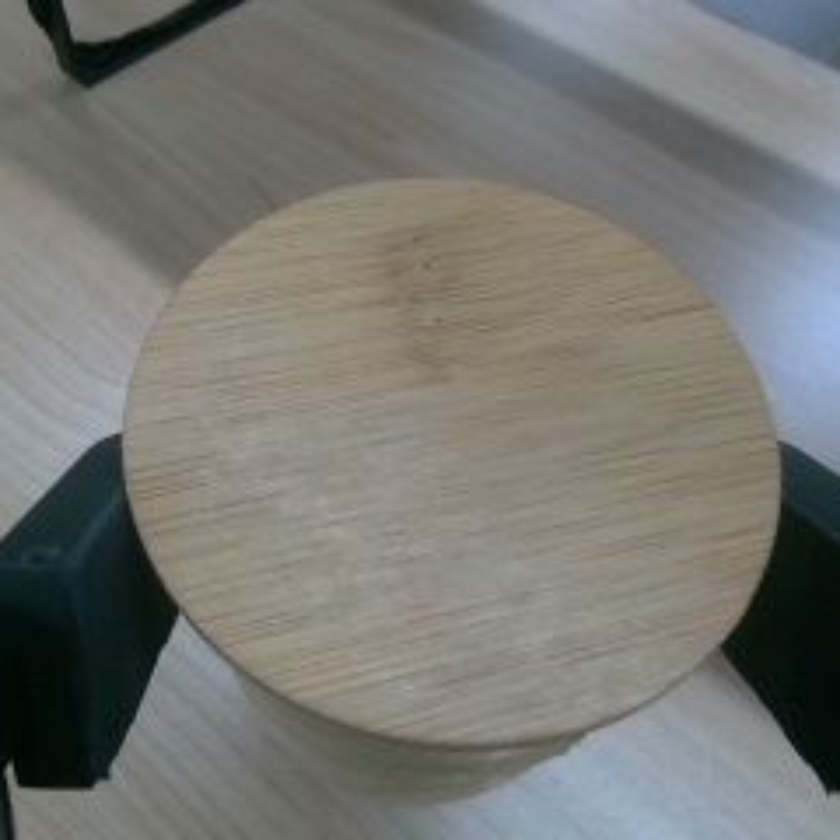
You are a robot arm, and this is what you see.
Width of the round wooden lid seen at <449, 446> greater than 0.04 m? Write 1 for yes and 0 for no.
1

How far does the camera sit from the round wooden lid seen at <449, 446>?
Maybe 0.076 m.

